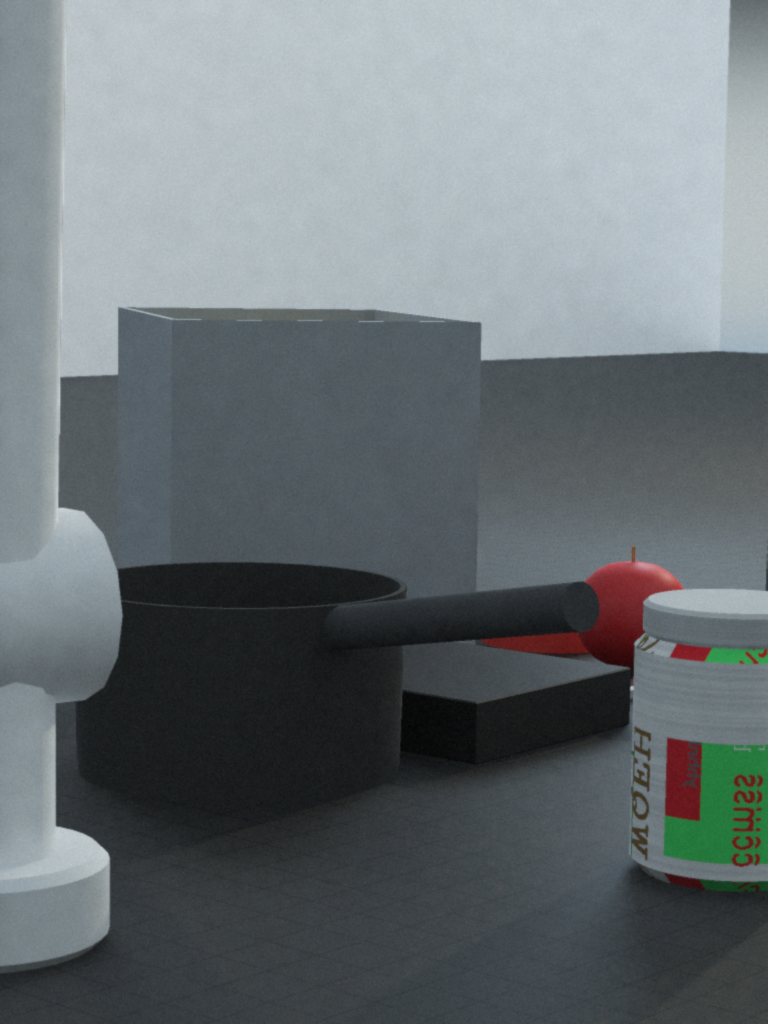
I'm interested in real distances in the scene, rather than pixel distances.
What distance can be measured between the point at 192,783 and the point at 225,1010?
31.3 centimetres

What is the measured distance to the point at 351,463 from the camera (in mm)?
1511

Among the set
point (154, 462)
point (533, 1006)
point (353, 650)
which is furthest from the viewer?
point (154, 462)

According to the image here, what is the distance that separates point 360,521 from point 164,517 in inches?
4.96

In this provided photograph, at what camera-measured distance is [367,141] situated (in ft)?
17.80

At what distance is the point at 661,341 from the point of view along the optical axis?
20.912 ft

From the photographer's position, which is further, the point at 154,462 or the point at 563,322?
the point at 563,322

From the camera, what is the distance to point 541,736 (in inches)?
50.08

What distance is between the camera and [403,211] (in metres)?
5.54

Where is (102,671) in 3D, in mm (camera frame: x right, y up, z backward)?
(-106, -60, -894)

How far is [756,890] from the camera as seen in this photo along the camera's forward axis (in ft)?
3.25

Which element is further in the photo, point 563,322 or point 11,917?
point 563,322

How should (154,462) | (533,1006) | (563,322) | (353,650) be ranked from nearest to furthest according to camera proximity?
1. (533,1006)
2. (353,650)
3. (154,462)
4. (563,322)

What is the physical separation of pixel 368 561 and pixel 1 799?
66.2cm

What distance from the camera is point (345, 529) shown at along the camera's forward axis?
1.51 metres

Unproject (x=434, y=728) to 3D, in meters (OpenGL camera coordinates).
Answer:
(0.027, -0.114, -1.244)

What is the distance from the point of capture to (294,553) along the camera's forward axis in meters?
1.51

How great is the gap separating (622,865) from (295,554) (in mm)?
520

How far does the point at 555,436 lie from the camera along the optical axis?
11.261 feet

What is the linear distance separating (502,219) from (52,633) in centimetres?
502.3

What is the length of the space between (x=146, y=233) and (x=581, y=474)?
2.28m

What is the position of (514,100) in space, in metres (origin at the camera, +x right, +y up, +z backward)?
(0.321, 1.012, -5.815)
